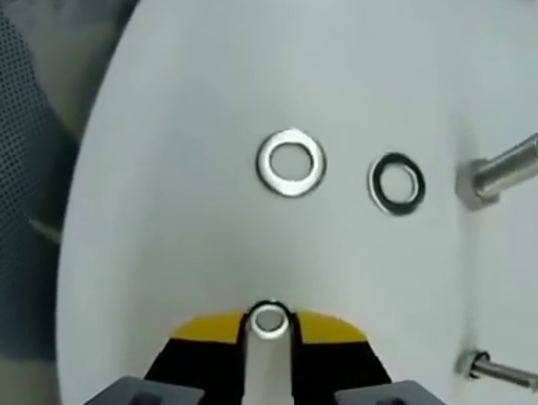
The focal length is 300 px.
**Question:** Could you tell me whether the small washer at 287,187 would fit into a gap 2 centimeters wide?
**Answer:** Nope

